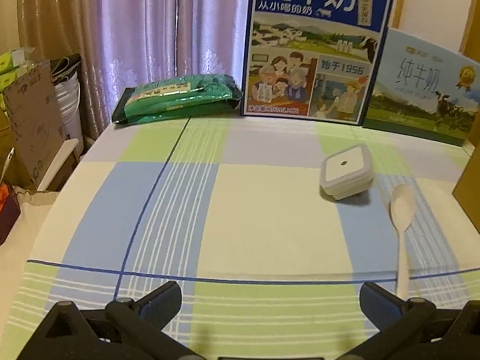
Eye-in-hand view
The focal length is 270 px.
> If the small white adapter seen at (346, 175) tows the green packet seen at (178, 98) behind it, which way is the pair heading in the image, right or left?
Right.
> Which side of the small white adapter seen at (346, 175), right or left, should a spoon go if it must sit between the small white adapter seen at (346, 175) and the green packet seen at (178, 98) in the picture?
Left.
